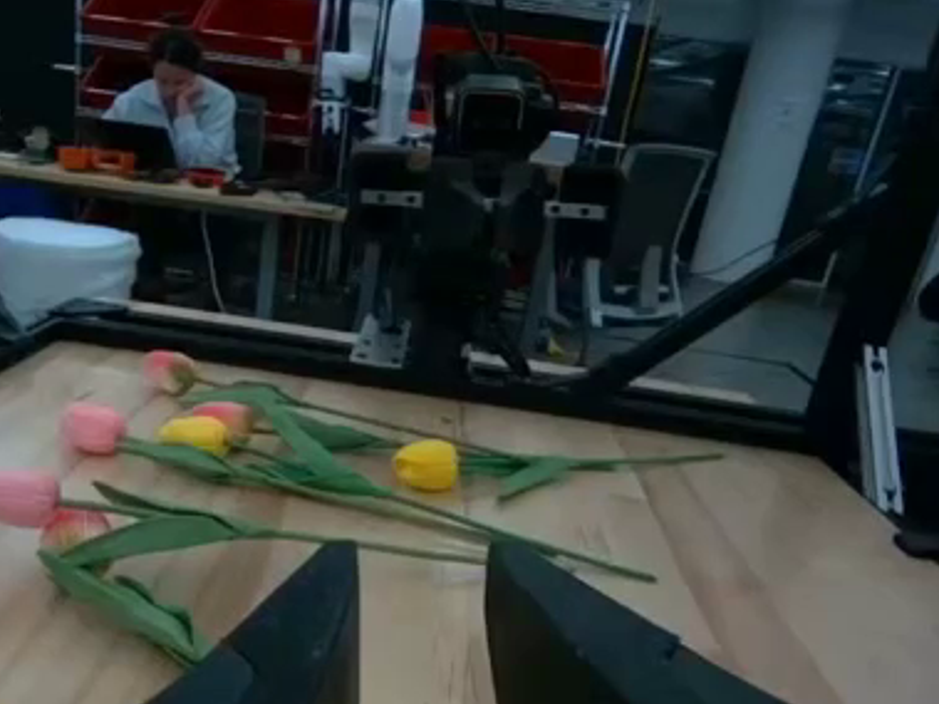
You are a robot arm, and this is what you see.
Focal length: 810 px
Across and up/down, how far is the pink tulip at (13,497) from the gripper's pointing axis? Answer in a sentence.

To center the pink tulip at (13,497) on the tool axis, the gripper moves 19.3 centimetres left and 11.6 centimetres down.

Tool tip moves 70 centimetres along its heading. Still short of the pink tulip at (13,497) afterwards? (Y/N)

N

